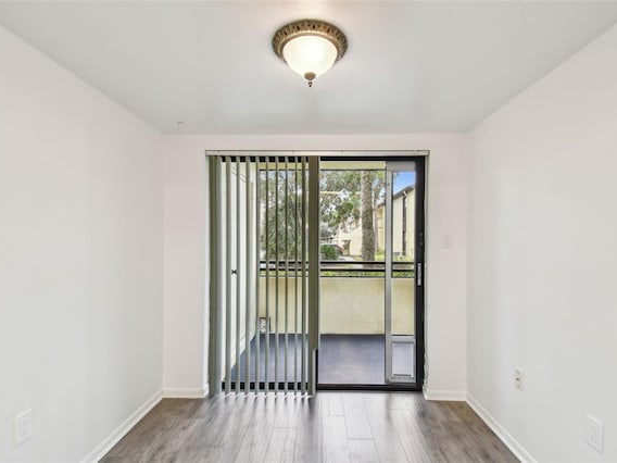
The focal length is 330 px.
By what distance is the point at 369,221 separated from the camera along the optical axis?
14.8 feet

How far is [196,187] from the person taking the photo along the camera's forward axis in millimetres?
2921

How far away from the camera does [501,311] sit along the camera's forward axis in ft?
7.41

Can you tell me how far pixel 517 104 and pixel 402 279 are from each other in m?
1.95

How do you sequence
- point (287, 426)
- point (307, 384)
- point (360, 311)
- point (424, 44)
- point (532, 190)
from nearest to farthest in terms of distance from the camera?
point (424, 44)
point (532, 190)
point (287, 426)
point (307, 384)
point (360, 311)

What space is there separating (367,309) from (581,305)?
10.3 feet

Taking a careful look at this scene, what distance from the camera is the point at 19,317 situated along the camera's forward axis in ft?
5.08

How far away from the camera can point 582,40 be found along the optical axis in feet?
4.81

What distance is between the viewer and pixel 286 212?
2.89 m

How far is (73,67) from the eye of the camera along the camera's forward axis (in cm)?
180

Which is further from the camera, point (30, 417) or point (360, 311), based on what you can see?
point (360, 311)

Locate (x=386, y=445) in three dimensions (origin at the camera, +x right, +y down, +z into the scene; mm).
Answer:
(519, 1419, 2160)

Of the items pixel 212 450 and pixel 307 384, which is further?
pixel 307 384

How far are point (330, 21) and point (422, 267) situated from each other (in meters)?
2.16

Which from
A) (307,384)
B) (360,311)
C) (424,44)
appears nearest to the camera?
(424,44)

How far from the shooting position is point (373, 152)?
2841 millimetres

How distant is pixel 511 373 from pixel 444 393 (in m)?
0.82

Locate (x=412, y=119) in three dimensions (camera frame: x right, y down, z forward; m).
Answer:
(0.80, -0.86, 2.49)

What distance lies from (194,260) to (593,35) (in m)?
2.95

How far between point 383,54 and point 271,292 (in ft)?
6.95

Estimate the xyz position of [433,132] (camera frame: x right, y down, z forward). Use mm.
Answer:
(1092, -862, 2807)

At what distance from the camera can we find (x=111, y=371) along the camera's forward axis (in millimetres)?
2202

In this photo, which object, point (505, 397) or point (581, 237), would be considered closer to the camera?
point (581, 237)
